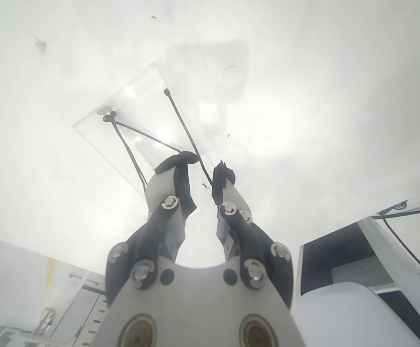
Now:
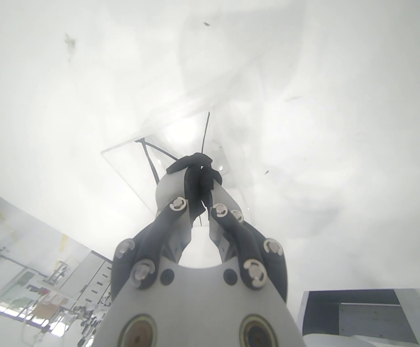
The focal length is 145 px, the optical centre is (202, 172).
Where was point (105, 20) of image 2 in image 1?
[71, 22]
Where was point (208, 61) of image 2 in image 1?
[161, 46]
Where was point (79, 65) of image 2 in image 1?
[51, 64]
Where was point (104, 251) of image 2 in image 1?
[97, 266]
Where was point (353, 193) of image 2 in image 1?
[295, 138]
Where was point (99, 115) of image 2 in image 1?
[74, 110]
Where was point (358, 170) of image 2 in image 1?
[292, 117]
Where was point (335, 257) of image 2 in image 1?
[301, 204]
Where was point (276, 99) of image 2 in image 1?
[218, 69]
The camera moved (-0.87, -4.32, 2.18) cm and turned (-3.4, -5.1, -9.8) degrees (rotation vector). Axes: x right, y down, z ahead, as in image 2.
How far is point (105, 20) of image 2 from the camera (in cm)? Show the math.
In image 1: (71, 22)
Lens distortion: small
Corrected for the turn = (71, 22) rotated by (3.4, 5.1, 9.8) degrees = (112, -5)
Shift in y = -5 - 20 = -25 px
Pixels from centre = -5 - 172 = -177 px
Depth = (focal length * move down - pixels from centre * move ahead) / shift = (145 * (-4.32) - (-177) * 2.18) / (-25) = (-626.4 - (-385.86)) / (-25) = -240.54 / (-25) = 9.6 cm
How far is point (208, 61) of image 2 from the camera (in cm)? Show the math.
In image 1: (161, 46)
Lens distortion: small
Corrected for the turn = (161, 46) rotated by (3.4, 5.1, 9.8) degrees = (196, 28)
Shift in y = 28 - 61 = -33 px
Pixels from centre = 28 - 172 = -144 px
Depth = (focal length * move down - pixels from centre * move ahead) / shift = (145 * (-4.32) - (-144) * 2.18) / (-33) = (-626.4 - (-313.92)) / (-33) = -312.48 / (-33) = 9.5 cm
